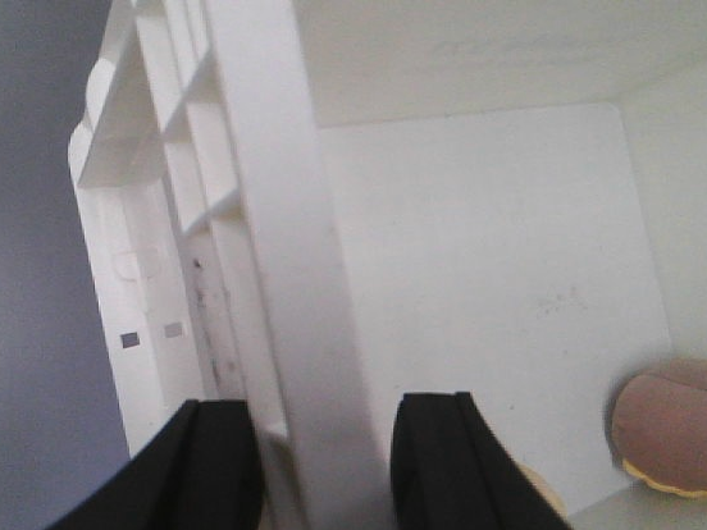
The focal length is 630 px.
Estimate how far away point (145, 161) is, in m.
0.33
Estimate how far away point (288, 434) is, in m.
0.09
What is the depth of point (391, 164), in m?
0.37
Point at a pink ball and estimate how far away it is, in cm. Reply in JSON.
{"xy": [689, 419], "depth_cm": 37.8}
